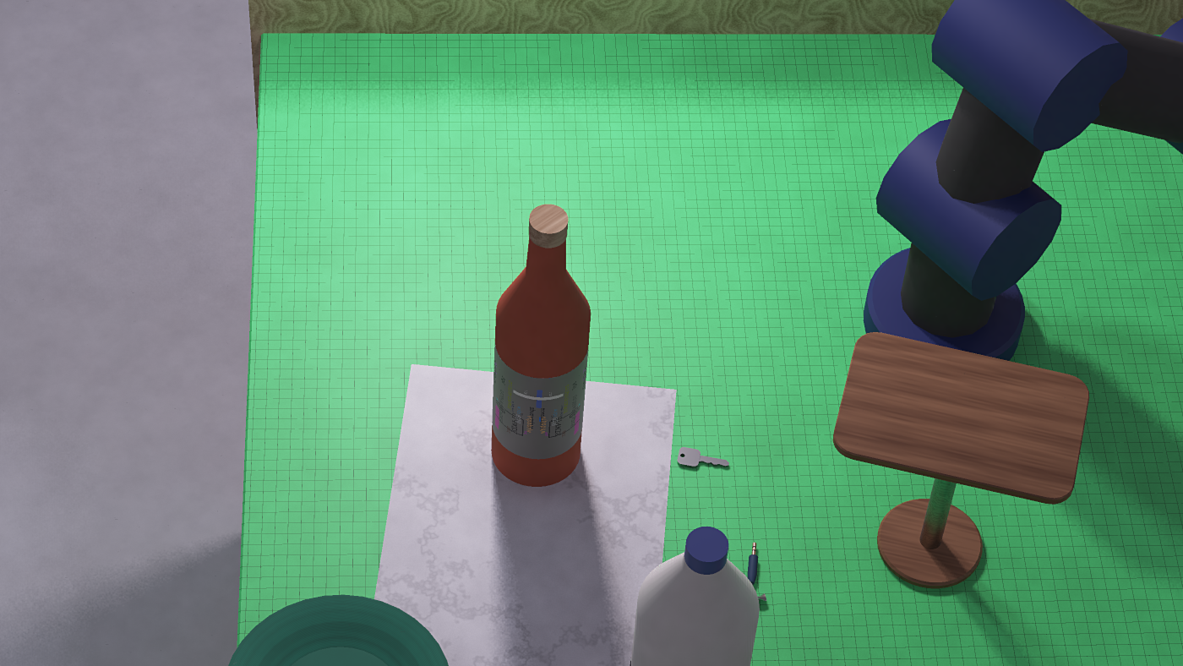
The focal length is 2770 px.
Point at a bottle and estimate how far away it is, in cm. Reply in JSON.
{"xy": [540, 361], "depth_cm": 219.6}
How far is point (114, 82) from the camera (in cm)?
374.1
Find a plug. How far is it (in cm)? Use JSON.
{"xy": [753, 565], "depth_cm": 228.3}
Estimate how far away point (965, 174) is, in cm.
226.8
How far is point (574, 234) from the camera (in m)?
2.507
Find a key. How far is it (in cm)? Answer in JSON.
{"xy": [696, 458], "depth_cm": 235.3}
